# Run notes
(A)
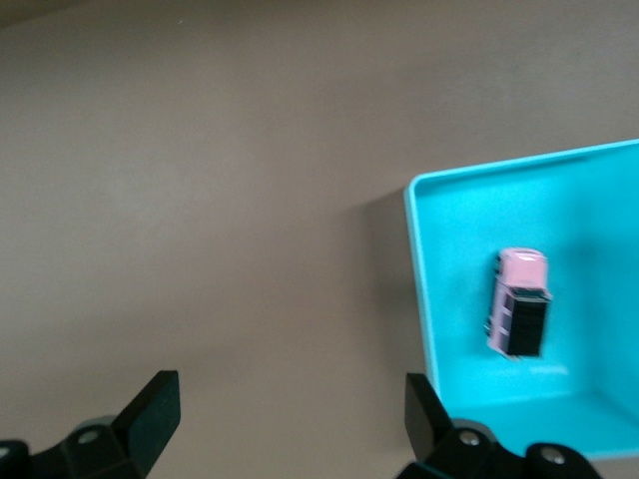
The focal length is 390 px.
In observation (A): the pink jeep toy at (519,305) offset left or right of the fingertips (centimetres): right: 23.5
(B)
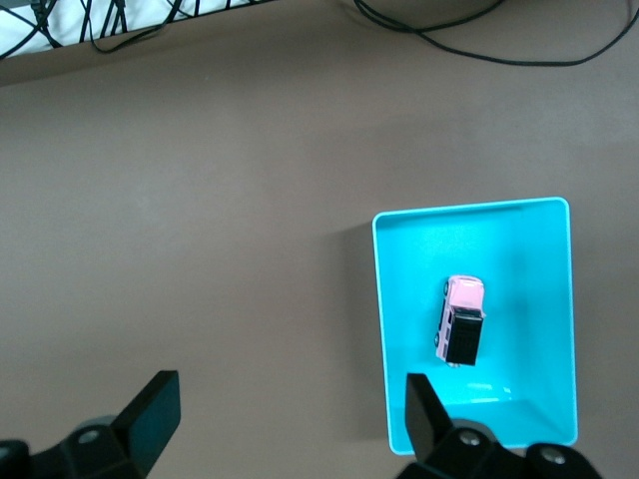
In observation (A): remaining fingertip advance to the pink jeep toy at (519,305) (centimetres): 26.2
